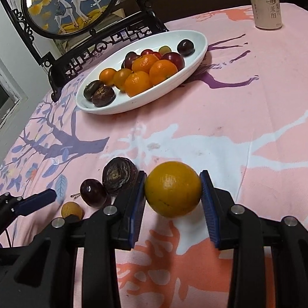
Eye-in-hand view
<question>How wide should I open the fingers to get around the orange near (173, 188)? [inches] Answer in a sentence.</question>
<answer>The orange near (173, 188) has a width of 1.4 inches.</answer>
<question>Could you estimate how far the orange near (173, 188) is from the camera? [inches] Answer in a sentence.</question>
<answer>Seen from the camera, the orange near (173, 188) lies at a depth of 3.9 inches.</answer>
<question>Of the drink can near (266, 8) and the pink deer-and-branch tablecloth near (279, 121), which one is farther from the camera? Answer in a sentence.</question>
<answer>As for the pink deer-and-branch tablecloth near (279, 121) and the drink can near (266, 8), the farther away is the drink can.</answer>
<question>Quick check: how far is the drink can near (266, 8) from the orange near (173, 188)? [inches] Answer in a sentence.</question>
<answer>The direct distance between the drink can near (266, 8) and the orange near (173, 188) works out to 14.9 inches.</answer>
